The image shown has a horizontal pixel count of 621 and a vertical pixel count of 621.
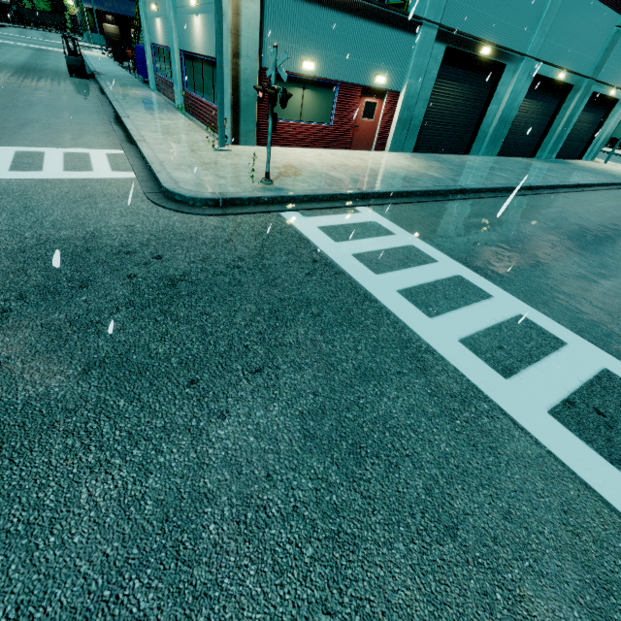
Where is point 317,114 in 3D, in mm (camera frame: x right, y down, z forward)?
(303, -8182, 12930)

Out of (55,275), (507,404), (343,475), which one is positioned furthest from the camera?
(55,275)

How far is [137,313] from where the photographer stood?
13.8ft

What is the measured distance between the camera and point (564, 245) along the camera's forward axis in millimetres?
9117

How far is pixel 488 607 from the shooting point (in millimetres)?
2311

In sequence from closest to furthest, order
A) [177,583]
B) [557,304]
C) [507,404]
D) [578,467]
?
[177,583] → [578,467] → [507,404] → [557,304]

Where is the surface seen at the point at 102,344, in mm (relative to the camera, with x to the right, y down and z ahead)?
(-2481, 411, 3701)

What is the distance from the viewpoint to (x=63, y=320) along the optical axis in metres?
3.91

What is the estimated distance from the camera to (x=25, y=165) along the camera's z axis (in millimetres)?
7750

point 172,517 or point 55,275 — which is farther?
point 55,275

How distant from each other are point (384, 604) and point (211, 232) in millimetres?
6158

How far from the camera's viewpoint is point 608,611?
7.88ft

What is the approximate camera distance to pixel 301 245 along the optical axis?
6.56m

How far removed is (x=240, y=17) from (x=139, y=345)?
36.5 ft

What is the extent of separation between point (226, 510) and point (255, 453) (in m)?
0.52

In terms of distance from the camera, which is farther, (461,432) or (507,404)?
(507,404)

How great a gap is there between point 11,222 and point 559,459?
8.94 meters

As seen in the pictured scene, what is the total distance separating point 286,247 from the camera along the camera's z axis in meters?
6.36

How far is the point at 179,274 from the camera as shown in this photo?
507 centimetres

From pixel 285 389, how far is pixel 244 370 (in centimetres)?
56

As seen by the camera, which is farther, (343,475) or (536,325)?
(536,325)

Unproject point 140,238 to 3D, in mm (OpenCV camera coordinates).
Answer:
(-3175, -1348, 5789)

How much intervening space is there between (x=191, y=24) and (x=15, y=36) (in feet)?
208
